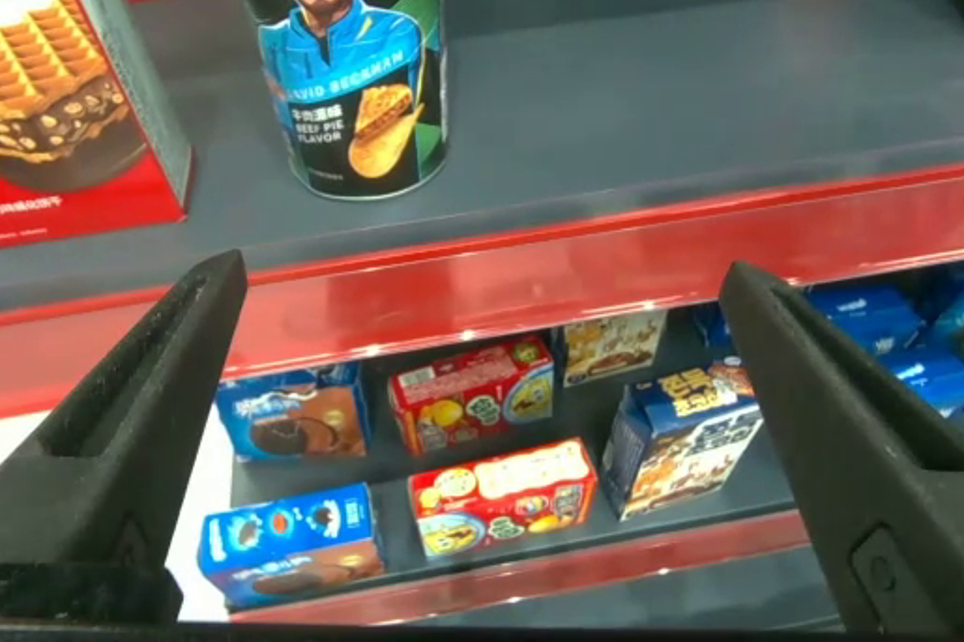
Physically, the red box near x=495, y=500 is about 141 millimeters in length.
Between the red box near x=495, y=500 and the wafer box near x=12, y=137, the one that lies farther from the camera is the red box.
